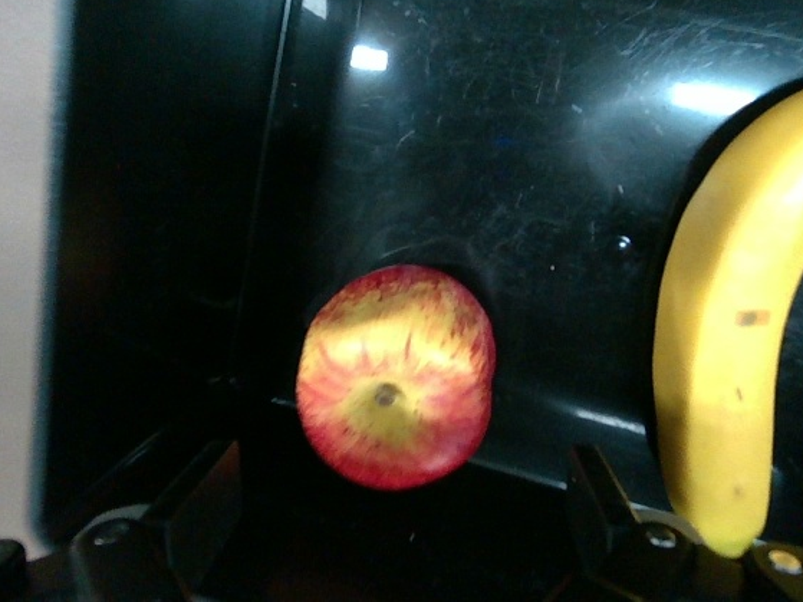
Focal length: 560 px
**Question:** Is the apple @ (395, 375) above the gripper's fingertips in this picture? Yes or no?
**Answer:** Yes

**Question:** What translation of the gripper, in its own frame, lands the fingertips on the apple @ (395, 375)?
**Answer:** Left: 0.3 centimetres, then up: 2.8 centimetres, then forward: 0.6 centimetres

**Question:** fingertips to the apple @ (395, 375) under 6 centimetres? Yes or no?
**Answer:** Yes

